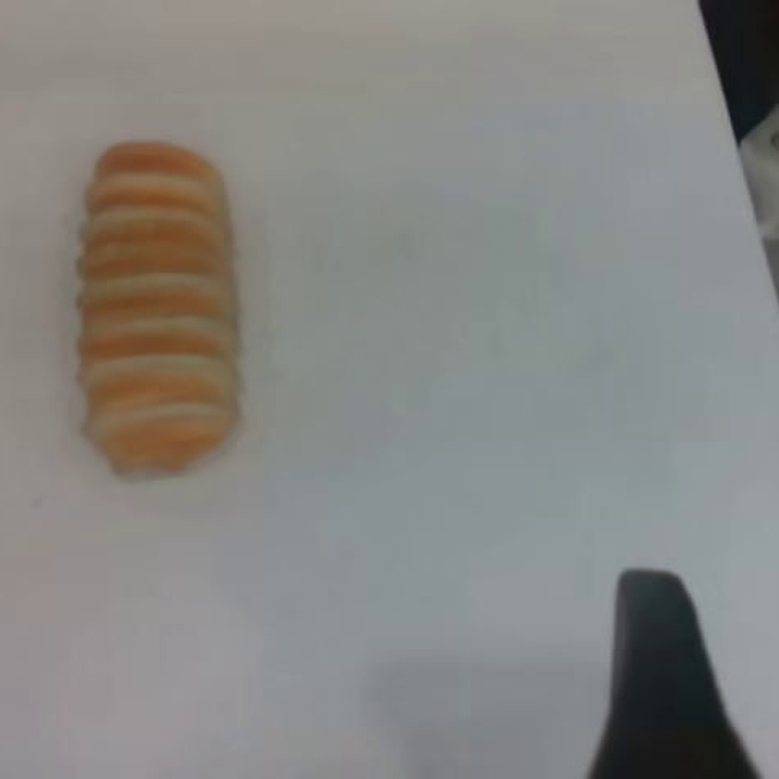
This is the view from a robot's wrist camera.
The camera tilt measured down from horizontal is 71 deg.
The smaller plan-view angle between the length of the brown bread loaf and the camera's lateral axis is 86 deg.
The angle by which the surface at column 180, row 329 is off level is 5 deg.
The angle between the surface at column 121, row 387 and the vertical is 68 deg.
